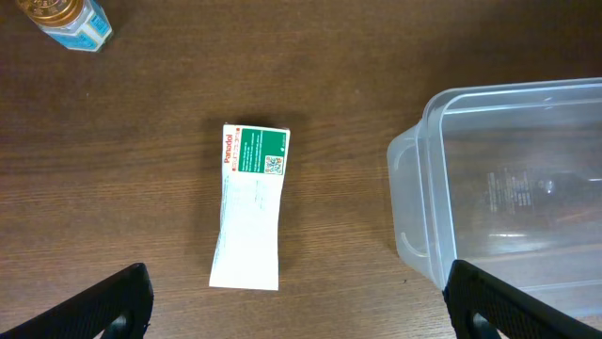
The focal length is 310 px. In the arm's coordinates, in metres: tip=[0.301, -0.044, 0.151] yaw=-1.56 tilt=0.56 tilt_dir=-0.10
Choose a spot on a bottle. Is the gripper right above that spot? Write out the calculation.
Bottle: at (71, 20)
Spot straight below the gripper: (287, 230)
Offset right in the picture ≈ -0.157 m
Offset up in the picture ≈ 0.151 m
Picture right, in the arm's axes = (cos(yaw), sin(yaw)) = (cos(-1.56), sin(-1.56)) = (0.011, -1.000)
Picture up, in the arm's axes = (-sin(yaw), cos(yaw)) = (1.000, 0.011)
Move = offset right × picture right + offset up × picture up = -0.157 × (0.011, -1.000) + 0.151 × (1.000, 0.011) = (0.149, 0.159) m
New position = tip + move = (0.301, -0.044) + (0.149, 0.159) = (0.450, 0.115) m
Distance to move = √(0.149² + 0.159²) = 0.218 m
Lined up (within 0.02 m)? 0.218 ≥ 0.02, so no
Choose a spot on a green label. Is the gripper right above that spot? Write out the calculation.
Green label: at (261, 142)
Spot straight below the gripper: (287, 230)
Offset right in the picture ≈ -0.021 m
Offset up in the picture ≈ 0.068 m
Picture right, in the arm's axes = (cos(yaw), sin(yaw)) = (cos(-1.56), sin(-1.56)) = (0.011, -1.000)
Picture up, in the arm's axes = (-sin(yaw), cos(yaw)) = (1.000, 0.011)
Move = offset right × picture right + offset up × picture up = -0.021 × (0.011, -1.000) + 0.068 × (1.000, 0.011) = (0.068, 0.022) m
New position = tip + move = (0.301, -0.044) + (0.068, 0.022) = (0.369, -0.022) m
Distance to move = √(0.068² + 0.022²) = 0.071 m
Lined up (within 0.02 m)? 0.071 ≥ 0.02, so no
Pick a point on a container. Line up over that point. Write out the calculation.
Container: at (496, 160)
Spot straight below the gripper: (287, 230)
Offset right in the picture ≈ 0.189 m
Offset up in the picture ≈ 0.062 m
Picture right, in the arm's axes = (cos(yaw), sin(yaw)) = (cos(-1.56), sin(-1.56)) = (0.011, -1.000)
Picture up, in the arm's axes = (-sin(yaw), cos(yaw)) = (1.000, 0.011)
Move = offset right × picture right + offset up × picture up = 0.189 × (0.011, -1.000) + 0.062 × (1.000, 0.011) = (0.064, -0.188) m
New position = tip + move = (0.301, -0.044) + (0.064, -0.188) = (0.365, -0.232) m
Distance to move = √(0.064² + (-0.188)²) = 0.199 m
Lined up before moving (within 0.02 m)? 0.199 ≥ 0.02, so no
